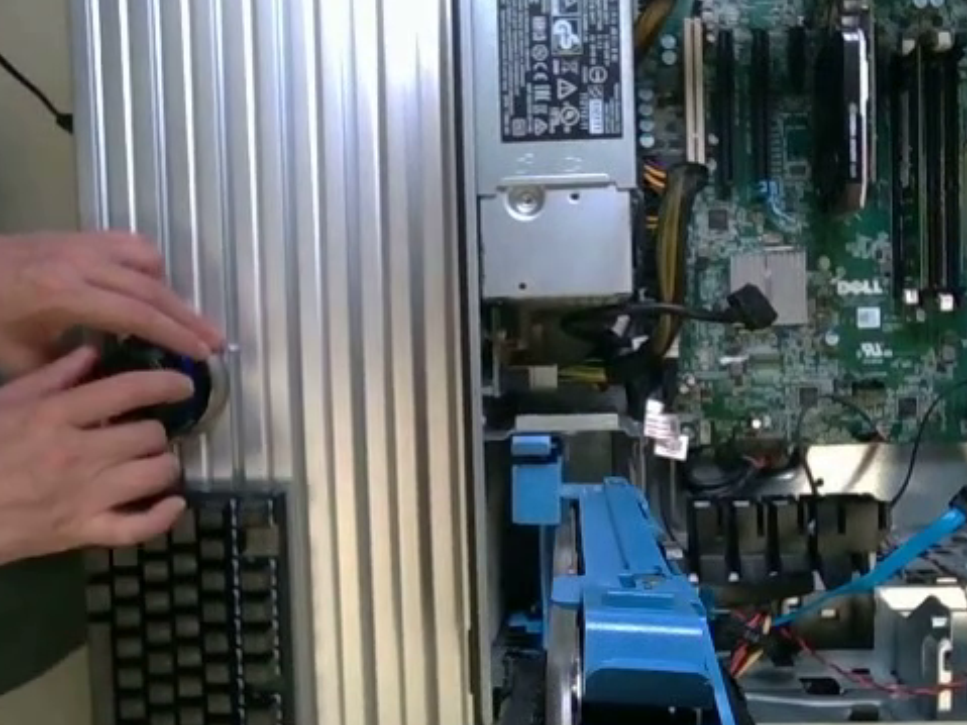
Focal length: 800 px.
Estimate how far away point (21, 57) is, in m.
1.419
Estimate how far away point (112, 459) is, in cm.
42.8
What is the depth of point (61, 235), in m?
0.453
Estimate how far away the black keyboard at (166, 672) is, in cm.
49.8
